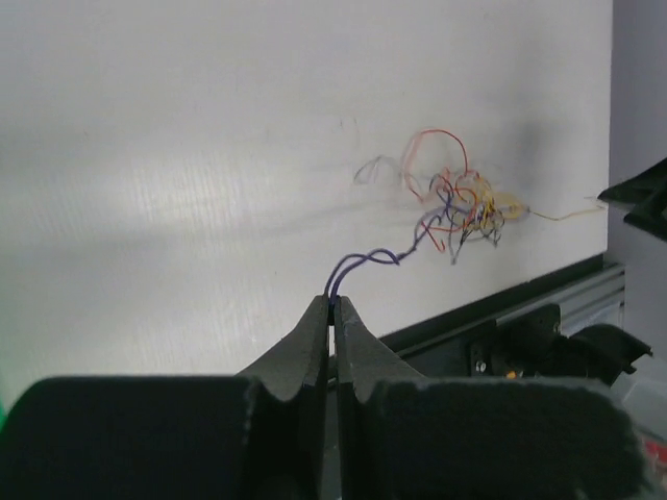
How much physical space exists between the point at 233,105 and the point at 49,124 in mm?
134

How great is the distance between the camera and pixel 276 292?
38.6 centimetres

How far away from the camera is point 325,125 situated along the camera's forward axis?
389 millimetres

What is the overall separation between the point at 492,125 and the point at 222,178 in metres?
0.345

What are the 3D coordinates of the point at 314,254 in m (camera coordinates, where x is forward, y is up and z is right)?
(0.402, 0.002, -0.022)

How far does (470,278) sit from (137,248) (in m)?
0.387

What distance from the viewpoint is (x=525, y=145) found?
544 mm

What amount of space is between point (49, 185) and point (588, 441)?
344mm

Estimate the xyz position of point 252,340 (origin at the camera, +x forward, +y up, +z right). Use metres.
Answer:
(0.380, -0.078, -0.078)

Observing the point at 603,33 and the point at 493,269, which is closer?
the point at 493,269

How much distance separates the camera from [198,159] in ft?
1.097

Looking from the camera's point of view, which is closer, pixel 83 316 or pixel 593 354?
pixel 83 316

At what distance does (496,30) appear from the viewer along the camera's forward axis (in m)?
0.490

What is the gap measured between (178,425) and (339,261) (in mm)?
386

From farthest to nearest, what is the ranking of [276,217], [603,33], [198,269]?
[603,33] > [276,217] > [198,269]

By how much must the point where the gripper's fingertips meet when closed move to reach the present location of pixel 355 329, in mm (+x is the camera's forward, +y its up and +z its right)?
(-43, -2, 7)

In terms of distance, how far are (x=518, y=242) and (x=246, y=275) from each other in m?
0.387

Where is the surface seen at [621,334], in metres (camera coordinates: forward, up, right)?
(0.481, -0.093, 0.339)

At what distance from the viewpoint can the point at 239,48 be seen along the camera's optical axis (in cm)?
33.9

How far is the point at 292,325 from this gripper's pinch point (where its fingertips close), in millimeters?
259

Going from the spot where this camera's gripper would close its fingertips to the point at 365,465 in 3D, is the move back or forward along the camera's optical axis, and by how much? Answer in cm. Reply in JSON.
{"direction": "back", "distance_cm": 10.7}

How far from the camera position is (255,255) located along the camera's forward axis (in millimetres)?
371

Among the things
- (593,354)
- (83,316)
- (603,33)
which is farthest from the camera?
(603,33)

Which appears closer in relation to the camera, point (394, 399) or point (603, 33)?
point (394, 399)

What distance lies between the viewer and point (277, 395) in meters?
0.042

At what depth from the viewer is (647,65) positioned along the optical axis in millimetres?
633

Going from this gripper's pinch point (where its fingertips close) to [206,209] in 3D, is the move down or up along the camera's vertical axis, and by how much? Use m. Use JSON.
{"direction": "up", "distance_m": 0.056}
